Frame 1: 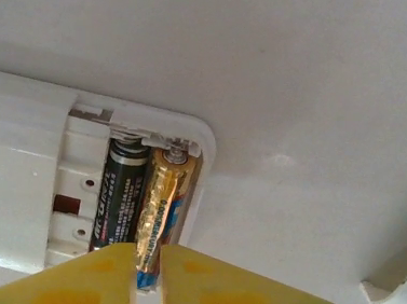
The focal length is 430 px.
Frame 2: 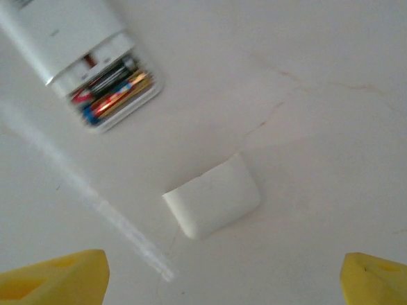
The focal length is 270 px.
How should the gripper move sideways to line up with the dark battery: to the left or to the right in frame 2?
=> left
